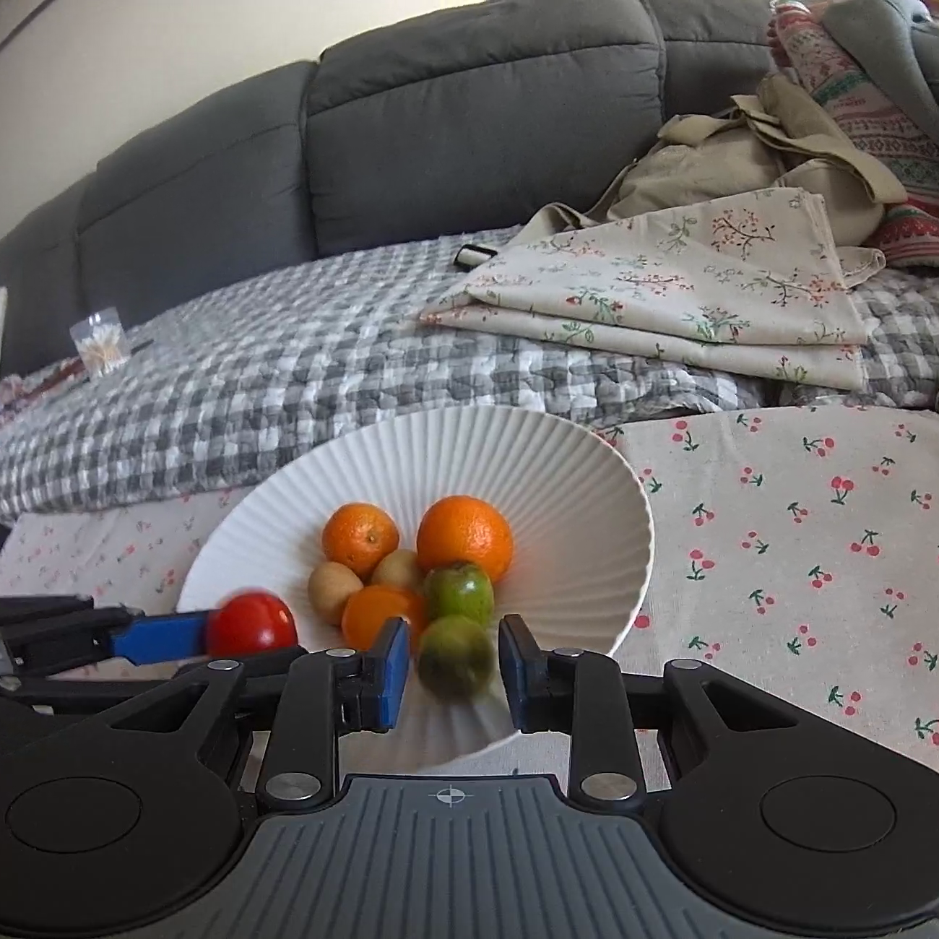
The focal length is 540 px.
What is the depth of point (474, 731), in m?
0.16
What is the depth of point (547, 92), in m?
0.60
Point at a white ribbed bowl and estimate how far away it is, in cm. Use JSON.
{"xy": [569, 497], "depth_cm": 24.2}
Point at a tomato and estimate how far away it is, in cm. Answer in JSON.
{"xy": [253, 620], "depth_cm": 18.4}
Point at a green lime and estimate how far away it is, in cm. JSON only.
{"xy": [457, 588], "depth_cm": 20.2}
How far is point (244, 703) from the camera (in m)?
0.08
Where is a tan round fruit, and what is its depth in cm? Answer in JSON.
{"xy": [333, 581], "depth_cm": 23.7}
